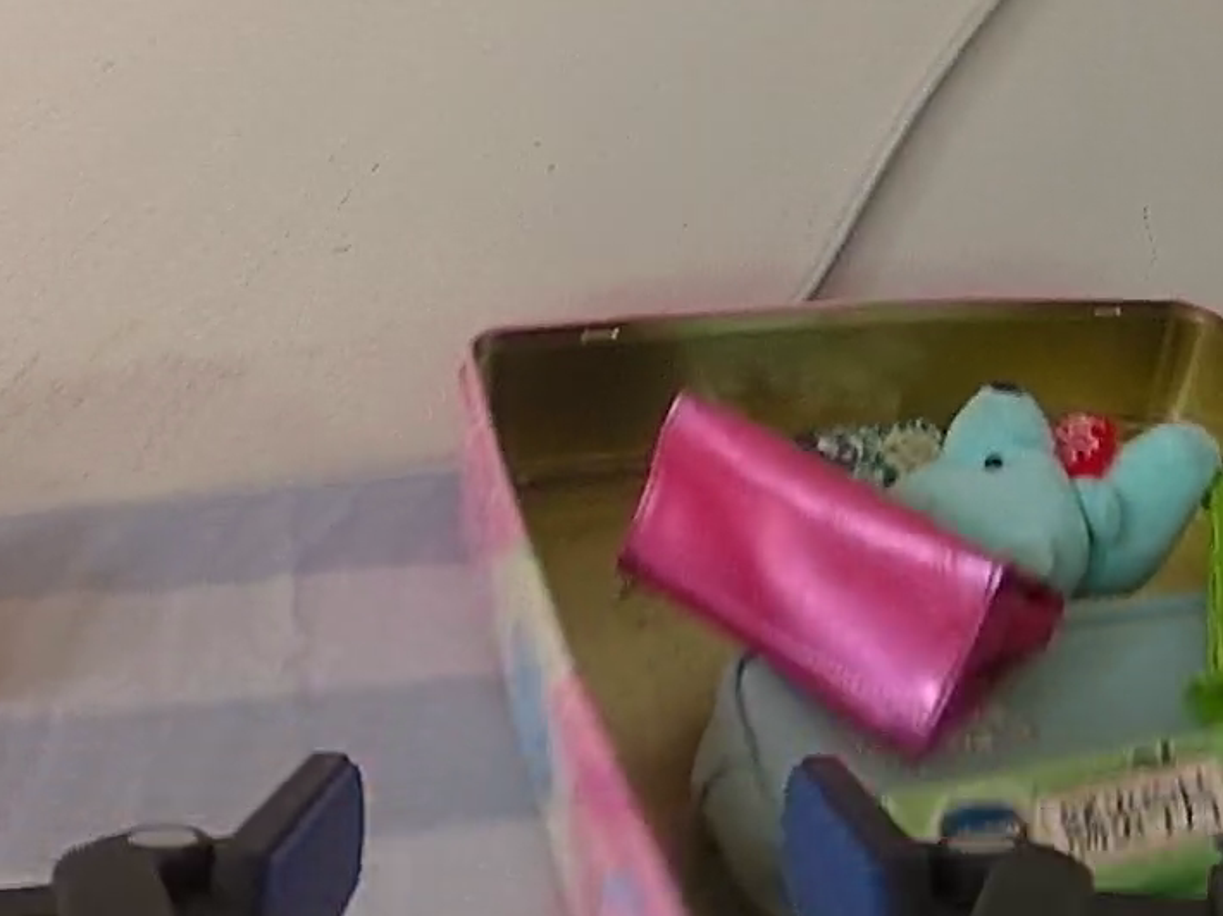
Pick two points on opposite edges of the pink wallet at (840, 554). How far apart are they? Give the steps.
Real size ≈ 5.1 cm
Edge pixels: (773, 668), (879, 488)
Size in pixels = √((879 - 773)² + (668 - 488)²) = 209 px
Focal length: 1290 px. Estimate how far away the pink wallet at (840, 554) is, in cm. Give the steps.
Depth = focal length × real size / size in pixels = 1290 × 5.1 / 209 = 31.5 cm
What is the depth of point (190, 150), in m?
0.40
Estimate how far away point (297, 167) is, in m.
0.41
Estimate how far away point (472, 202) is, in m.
0.44
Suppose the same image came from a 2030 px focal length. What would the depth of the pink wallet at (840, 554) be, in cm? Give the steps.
Depth = focal length × real size / size in pixels = 2030 × 5.1 / 209 = 49.5 cm
